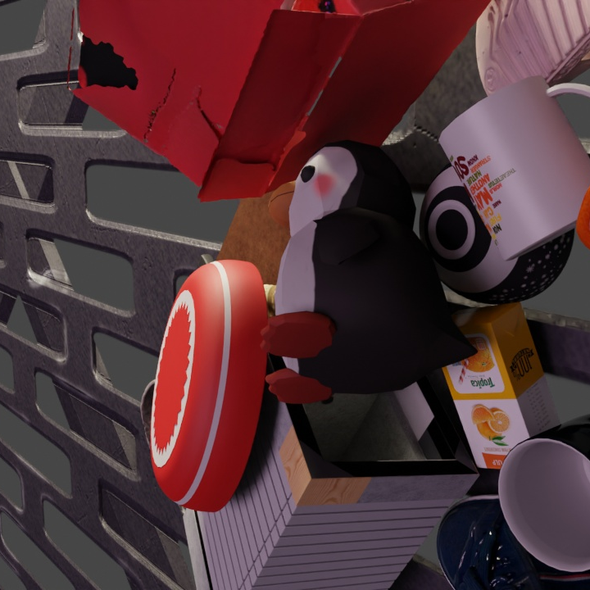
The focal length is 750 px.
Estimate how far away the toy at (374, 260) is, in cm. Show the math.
Edge pixels: (365, 143), (365, 394)
Actual size ≈ 18.0 cm
Size in pixels = 394 - 143 = 251 px
Distance = focal length * actual size / size in pixels = 750 * 18.0 / 251 = 53.8 cm
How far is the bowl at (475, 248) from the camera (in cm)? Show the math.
Edge pixels: (421, 206), (558, 277)
Actual size ≈ 11.4 cm
Size in pixels = sqrt((558 - 421)^2 + (277 - 206)^2) = 154 px
Distance = focal length * actual size / size in pixels = 750 * 11.4 / 154 = 55.5 cm
